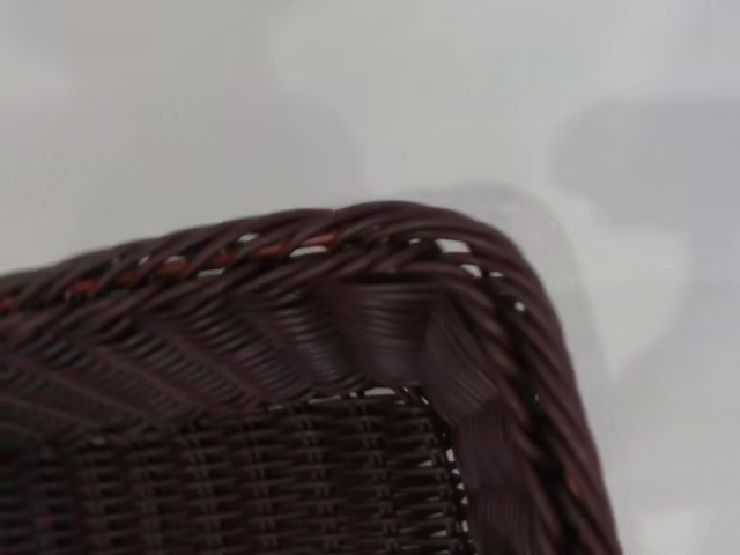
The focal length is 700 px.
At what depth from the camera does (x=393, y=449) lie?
13.34 inches

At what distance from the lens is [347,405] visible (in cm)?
34.3

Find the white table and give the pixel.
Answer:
[405,94]

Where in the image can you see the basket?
(290, 383)
